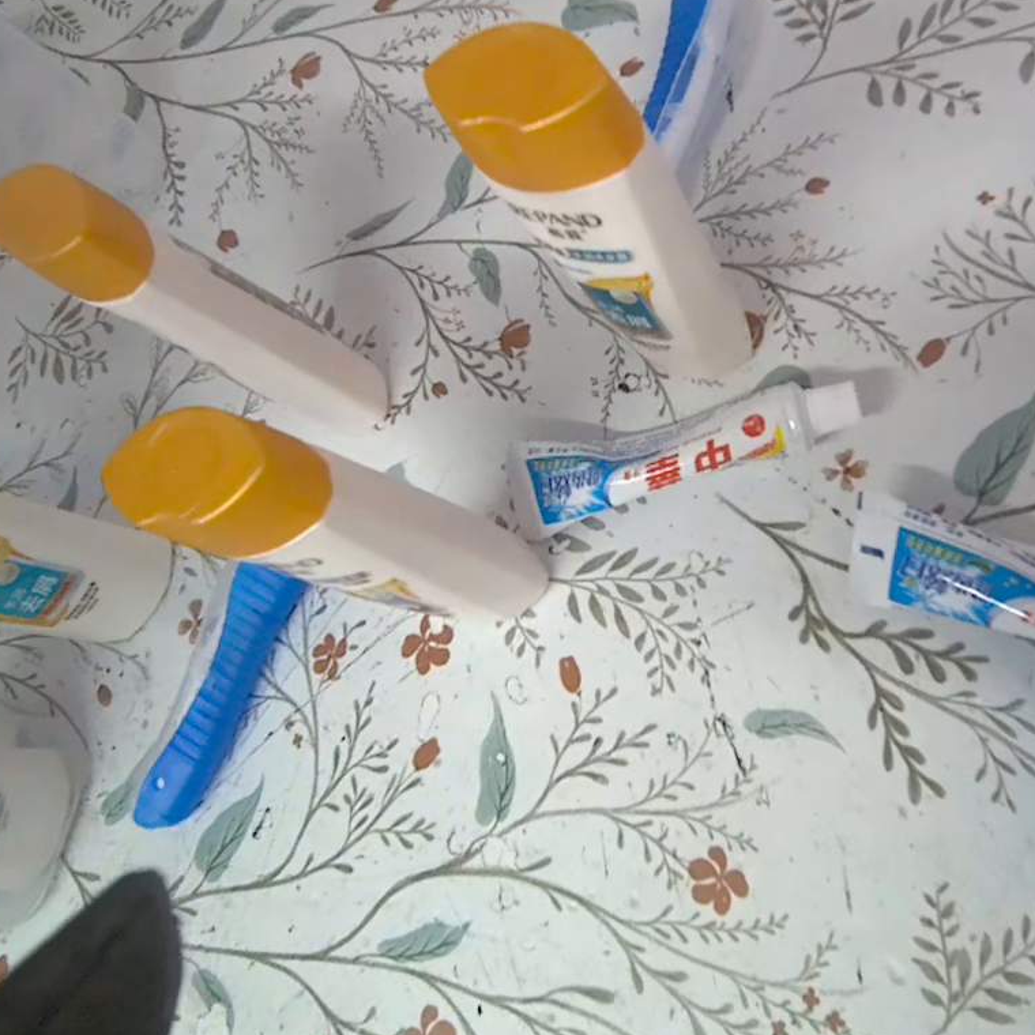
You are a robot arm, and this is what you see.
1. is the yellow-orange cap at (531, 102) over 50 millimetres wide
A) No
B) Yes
A
